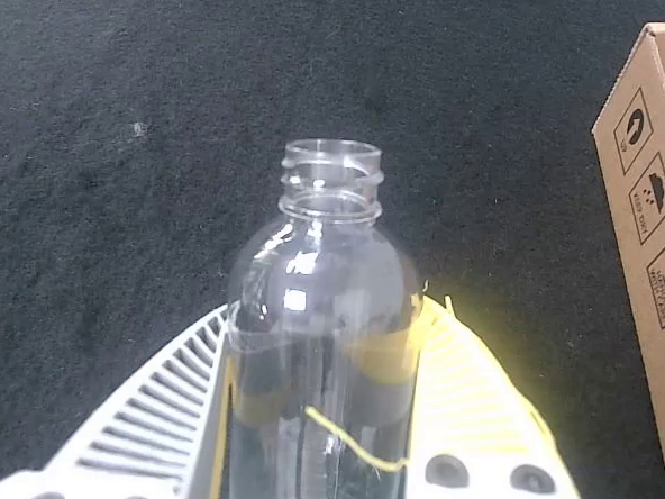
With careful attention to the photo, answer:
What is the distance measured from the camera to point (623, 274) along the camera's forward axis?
0.194 metres

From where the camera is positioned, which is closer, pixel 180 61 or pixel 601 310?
pixel 601 310

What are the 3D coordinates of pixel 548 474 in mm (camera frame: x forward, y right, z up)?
(80, 33, -35)

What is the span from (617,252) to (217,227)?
0.522 ft

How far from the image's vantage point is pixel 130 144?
244mm

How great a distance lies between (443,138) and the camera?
0.788 feet

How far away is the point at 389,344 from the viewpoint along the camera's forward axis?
0.354 ft

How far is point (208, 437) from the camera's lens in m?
0.095

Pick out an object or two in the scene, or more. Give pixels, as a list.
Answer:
- open-necked bottle [322,252]

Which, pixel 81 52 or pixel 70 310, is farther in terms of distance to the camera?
pixel 81 52

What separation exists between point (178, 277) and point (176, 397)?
10.9 cm

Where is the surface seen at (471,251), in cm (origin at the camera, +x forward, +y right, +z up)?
(20.3, 5.5, -0.1)

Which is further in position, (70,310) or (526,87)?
(526,87)

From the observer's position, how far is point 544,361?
17.8 cm

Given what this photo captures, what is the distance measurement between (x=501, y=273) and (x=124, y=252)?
0.151 metres

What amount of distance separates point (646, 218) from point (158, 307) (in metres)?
0.178

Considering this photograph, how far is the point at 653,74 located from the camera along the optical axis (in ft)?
0.595

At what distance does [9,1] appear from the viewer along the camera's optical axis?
32.2cm
